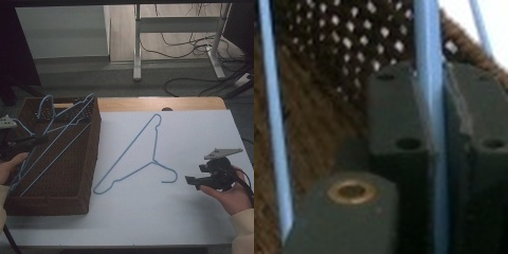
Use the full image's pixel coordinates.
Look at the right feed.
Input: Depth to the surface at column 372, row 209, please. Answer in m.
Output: about 0.075 metres
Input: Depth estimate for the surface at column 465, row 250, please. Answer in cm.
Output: about 9.1 centimetres
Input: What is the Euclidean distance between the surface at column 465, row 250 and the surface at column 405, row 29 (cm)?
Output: about 18.4 centimetres
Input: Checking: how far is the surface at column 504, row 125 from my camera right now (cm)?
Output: about 9.4 centimetres
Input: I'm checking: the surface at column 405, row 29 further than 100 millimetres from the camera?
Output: yes
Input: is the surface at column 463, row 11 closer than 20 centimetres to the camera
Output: no
